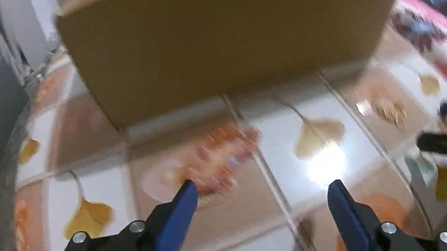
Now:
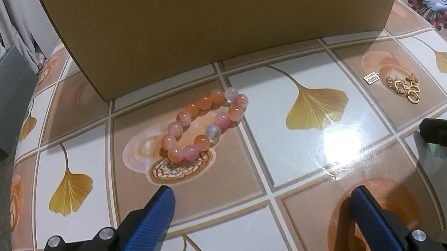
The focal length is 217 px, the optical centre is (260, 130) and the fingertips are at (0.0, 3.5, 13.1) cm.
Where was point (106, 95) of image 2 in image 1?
[118, 123]
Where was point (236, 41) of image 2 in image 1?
[245, 76]
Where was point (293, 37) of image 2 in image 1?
[294, 70]
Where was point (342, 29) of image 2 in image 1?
[336, 58]
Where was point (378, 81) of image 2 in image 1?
[369, 109]
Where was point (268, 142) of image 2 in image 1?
[281, 170]
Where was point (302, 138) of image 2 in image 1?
[309, 165]
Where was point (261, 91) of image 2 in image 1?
[270, 123]
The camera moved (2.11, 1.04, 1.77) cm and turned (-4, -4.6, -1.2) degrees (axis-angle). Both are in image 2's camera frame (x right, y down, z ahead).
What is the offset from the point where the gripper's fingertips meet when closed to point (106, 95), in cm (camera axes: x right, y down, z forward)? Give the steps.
In image 1: (118, 123)
Lens distortion: too large to triangulate
Depth ≈ 14.4 cm
Right of the camera ≈ -12.7 cm
Down from the camera ≈ -2.9 cm
Offset = (right, down, depth) − fingertips = (-12.7, -2.9, 14.4) − (0.0, 3.5, 13.1) = (-12.7, -6.4, 1.3) cm
If I closed now, would that point be between the fingertips? no
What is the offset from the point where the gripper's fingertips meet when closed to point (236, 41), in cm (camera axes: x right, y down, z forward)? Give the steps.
In image 1: (245, 76)
Lens distortion: small
With the camera's turn undone = (245, 76) rotated by (4, 4.6, 1.2) degrees = (264, 60)
Disparity in x = 264 − 236 = 28 px
Pixels from centre = 264 − 260 = 4 px
Depth = (focal length × move right − pixels from centre × move ahead) / disparity = (217 × 2.11 − 4 × 1.77) / 28 = (457.87 − 7.08) / 28 = 450.79 / 28 = 16.1 cm
Right of the camera ≈ -1.9 cm
Down from the camera ≈ -7.0 cm
Offset = (right, down, depth) − fingertips = (-1.9, -7.0, 16.1) − (0.0, 3.5, 13.1) = (-1.9, -10.5, 3.0) cm
If I closed now, would that point be between the fingertips? no
